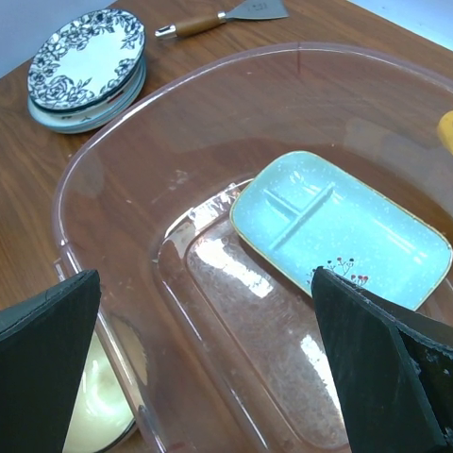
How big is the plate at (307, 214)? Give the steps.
Real size ≈ 21.8 cm
Opposite edges: (250, 183), (426, 297)
Size in the image = √((426 − 250)² + (297 − 183)²) = 210 px
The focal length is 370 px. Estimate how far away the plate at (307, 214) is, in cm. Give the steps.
Distance from the camera = focal length × real size / size in the image = 370 × 21.8 / 210 = 38.4 cm
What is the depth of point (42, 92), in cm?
61.0
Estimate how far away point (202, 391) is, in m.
0.380
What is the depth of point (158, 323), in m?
0.424
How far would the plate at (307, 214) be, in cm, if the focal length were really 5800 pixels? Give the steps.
Distance from the camera = focal length × real size / size in the image = 5800 × 21.8 / 210 = 602.1 cm
